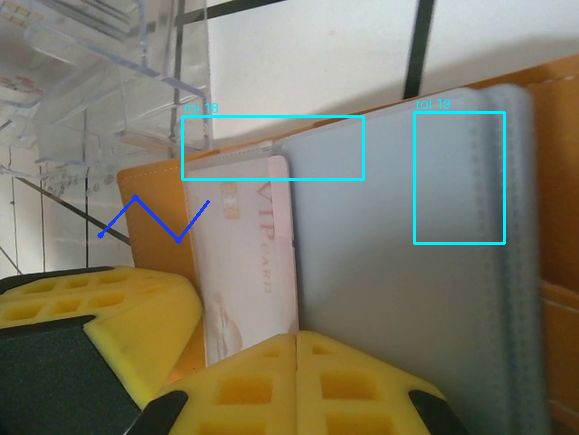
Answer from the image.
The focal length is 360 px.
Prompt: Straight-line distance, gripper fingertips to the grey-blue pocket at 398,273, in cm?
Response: 3.9 cm

